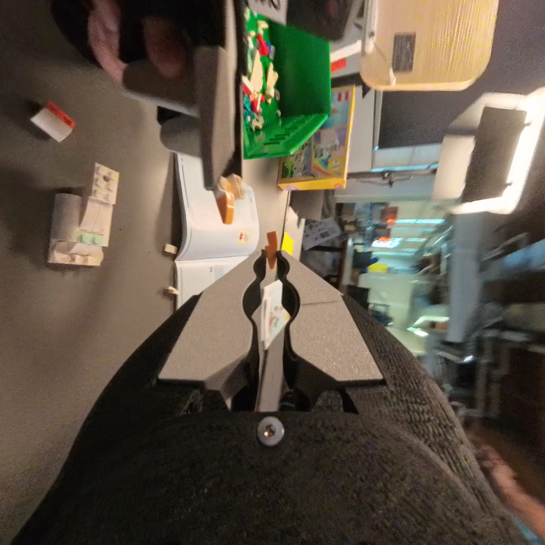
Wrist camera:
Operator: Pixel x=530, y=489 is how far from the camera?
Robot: 251.1 cm from the camera.
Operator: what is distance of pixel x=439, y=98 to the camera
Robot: 156.8 cm.
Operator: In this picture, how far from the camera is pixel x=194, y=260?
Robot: About 29.1 cm.
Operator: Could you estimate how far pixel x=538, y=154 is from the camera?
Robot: Roughly 42.4 cm.
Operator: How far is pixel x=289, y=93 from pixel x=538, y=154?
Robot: It's about 48.1 cm.
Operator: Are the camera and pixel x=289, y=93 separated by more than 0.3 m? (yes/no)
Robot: yes
